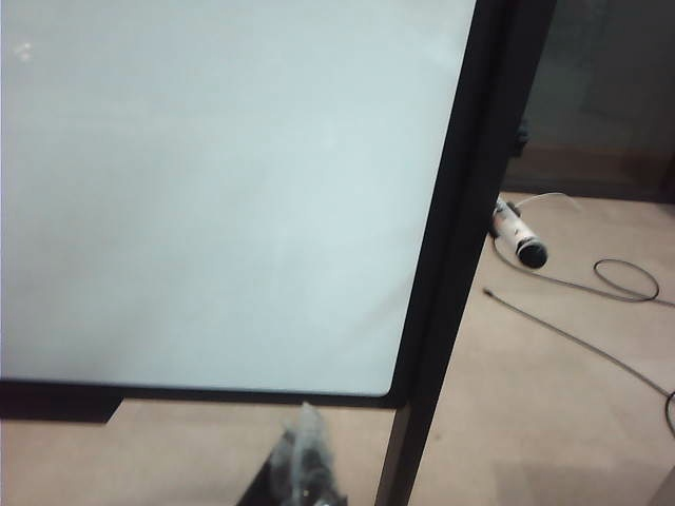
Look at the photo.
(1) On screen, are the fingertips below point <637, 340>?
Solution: yes
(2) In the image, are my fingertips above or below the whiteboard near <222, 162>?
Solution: below
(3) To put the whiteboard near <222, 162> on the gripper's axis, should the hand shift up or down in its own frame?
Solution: down
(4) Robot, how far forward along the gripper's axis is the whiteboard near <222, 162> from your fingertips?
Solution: 8.1 inches
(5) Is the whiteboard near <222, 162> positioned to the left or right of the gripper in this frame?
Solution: left
